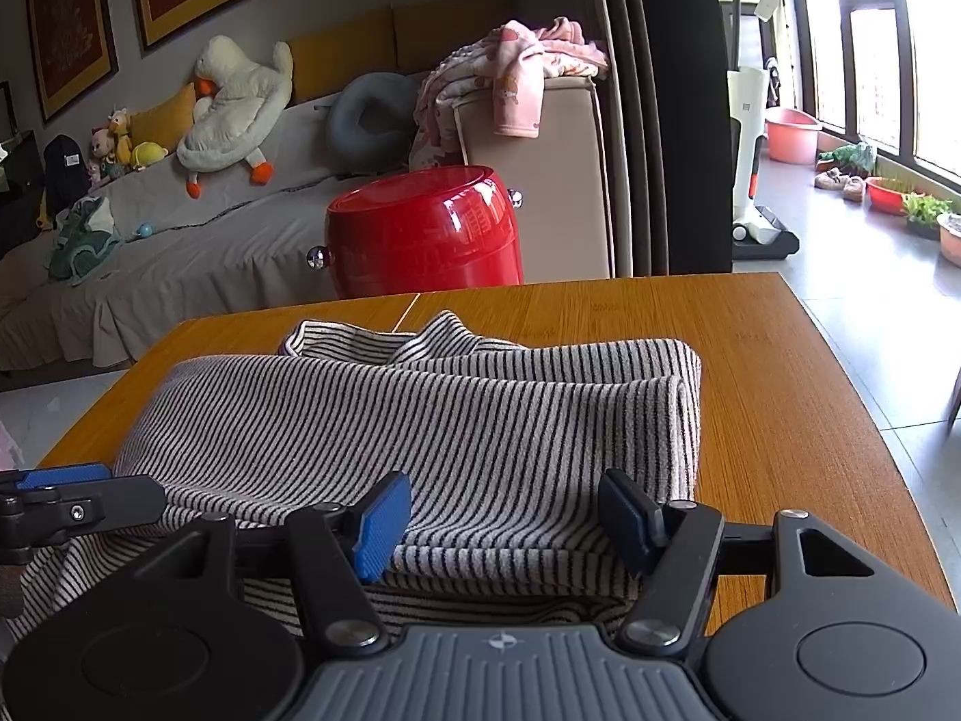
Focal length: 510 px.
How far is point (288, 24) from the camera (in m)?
1.391
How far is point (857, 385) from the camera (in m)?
0.986
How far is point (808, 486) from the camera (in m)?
0.170
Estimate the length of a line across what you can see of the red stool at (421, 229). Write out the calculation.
Actual size ≈ 24.0 cm
Opposite edges: (326, 238), (515, 222)
Size in pixels = sqrt((515 - 326)^2 + (238 - 222)^2) = 190 px
